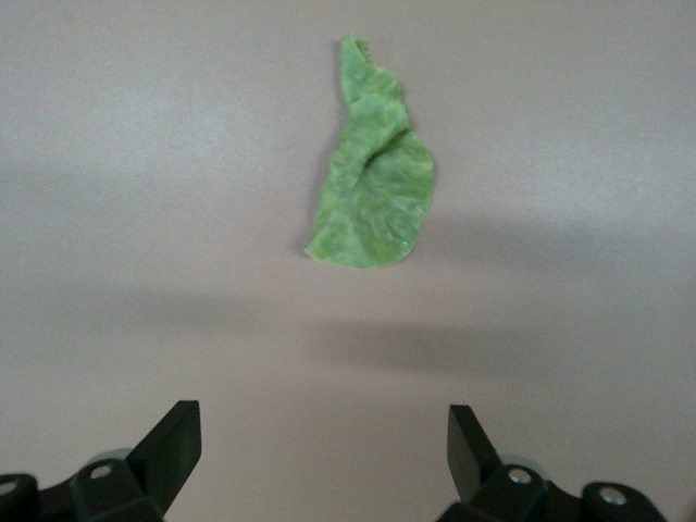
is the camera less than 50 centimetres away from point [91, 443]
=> Yes.
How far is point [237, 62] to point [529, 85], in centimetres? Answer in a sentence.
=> From point [237, 62] to point [529, 85] it is 20 centimetres.
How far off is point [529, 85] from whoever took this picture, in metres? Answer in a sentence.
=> From the lens, point [529, 85] is about 0.29 metres away.
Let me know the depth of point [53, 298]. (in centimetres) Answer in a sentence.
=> The z-distance from the camera to point [53, 298] is 31 centimetres.
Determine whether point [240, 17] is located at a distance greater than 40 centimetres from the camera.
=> No.
